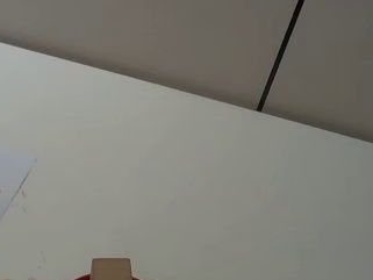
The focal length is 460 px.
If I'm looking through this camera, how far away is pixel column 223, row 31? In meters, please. roughly 0.378 meters
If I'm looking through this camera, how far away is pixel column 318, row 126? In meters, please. roughly 0.417 meters
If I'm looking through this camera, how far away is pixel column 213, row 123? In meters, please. roughly 0.374 meters
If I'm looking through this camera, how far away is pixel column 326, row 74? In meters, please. roughly 0.385 meters
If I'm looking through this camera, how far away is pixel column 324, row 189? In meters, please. roughly 0.348 meters
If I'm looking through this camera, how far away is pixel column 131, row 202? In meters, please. roughly 0.301 meters
